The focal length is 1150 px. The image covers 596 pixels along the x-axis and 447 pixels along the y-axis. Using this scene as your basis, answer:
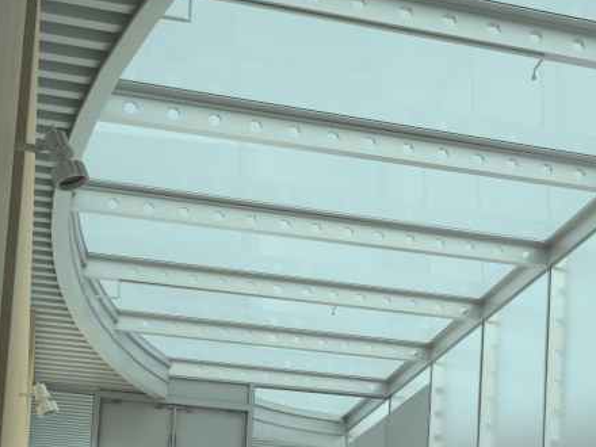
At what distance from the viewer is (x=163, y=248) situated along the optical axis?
12183mm

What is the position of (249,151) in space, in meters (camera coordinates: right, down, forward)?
(-0.38, -0.54, 10.20)

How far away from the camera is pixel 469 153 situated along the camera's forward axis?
9.90m

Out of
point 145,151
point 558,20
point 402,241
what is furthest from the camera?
point 402,241

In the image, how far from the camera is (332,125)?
380 inches

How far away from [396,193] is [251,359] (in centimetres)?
541

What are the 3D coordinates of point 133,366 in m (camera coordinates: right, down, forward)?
(-2.02, 1.67, 14.56)

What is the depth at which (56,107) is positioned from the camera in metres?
8.57

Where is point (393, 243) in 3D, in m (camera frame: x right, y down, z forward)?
(0.89, 0.17, 11.38)

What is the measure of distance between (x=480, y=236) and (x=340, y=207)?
4.72 ft

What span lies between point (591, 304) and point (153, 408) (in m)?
6.87

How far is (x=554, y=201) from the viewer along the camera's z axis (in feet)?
35.7

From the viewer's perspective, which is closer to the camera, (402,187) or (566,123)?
(566,123)

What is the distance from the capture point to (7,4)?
8.88 ft

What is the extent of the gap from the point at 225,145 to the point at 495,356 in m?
4.15

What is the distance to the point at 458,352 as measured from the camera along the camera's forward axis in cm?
1385

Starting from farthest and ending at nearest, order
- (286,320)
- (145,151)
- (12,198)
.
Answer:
(286,320) → (145,151) → (12,198)

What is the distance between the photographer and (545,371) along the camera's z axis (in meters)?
11.3

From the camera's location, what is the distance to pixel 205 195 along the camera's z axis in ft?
36.0

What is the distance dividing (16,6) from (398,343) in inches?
468

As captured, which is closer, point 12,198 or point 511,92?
point 12,198

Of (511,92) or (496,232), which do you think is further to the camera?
(496,232)

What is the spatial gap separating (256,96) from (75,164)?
526cm
